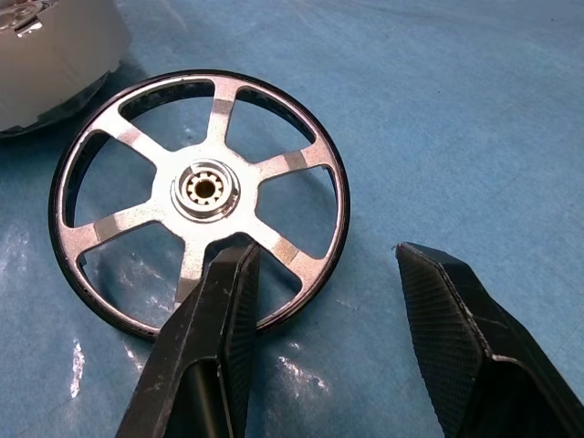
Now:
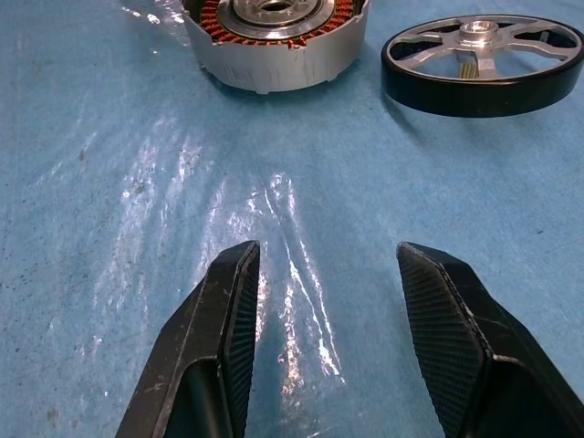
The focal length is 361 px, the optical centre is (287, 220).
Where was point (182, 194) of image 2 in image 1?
out of view
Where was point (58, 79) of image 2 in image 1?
out of view
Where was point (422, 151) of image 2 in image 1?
hidden
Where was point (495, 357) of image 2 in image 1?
on the gripper
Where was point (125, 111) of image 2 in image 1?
out of view
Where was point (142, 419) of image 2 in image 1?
on the gripper
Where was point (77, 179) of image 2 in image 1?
out of view
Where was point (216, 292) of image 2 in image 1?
on the gripper
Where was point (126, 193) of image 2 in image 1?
out of view
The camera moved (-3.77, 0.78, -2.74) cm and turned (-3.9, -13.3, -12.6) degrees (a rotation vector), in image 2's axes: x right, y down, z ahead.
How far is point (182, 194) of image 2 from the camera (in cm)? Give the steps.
In image 1: out of view, so can't triangulate
Depth by eye ~ 15.6 cm
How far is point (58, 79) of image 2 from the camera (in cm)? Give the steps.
In image 1: out of view, so can't triangulate
Depth by eye ~ 19.9 cm
